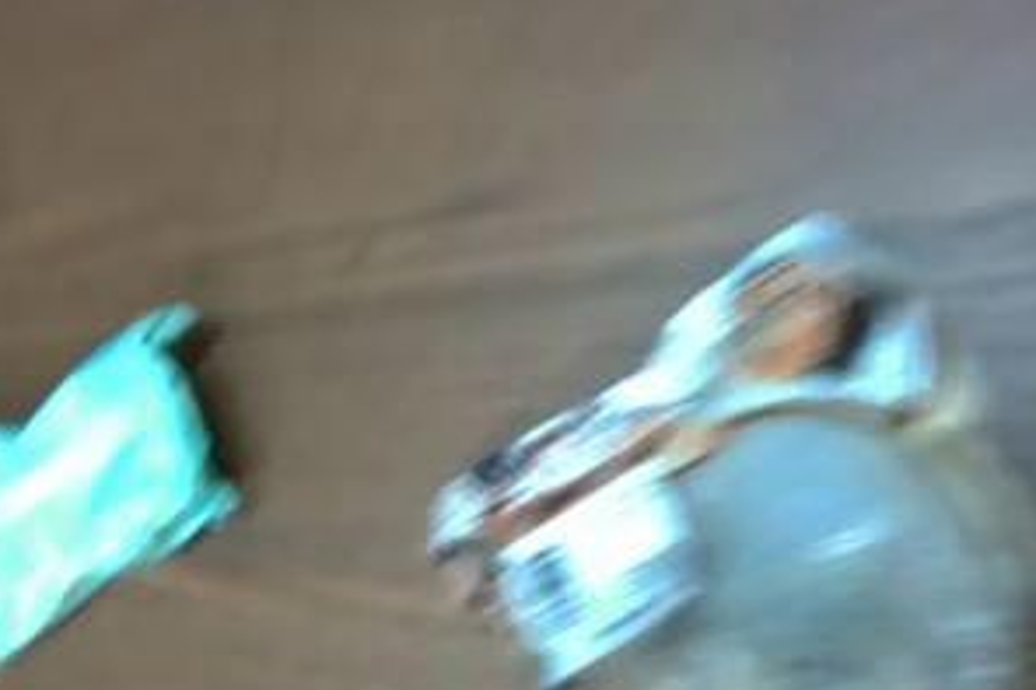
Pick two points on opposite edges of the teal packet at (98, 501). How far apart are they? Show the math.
True span ≈ 5.9 cm
Endpoints: (43, 403), (135, 565)
Apparent span = √((135 − 43)² + (565 − 403)²) = 186 px
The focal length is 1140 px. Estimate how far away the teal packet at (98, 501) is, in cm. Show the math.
Depth = focal length × true span / apparent span = 1140 × 5.9 / 186 = 36.2 cm
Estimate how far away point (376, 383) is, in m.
0.353
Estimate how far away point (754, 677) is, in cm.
29.6
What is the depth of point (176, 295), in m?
0.379
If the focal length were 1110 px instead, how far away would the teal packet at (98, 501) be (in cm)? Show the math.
Depth = focal length × true span / apparent span = 1110 × 5.9 / 186 = 35.2 cm
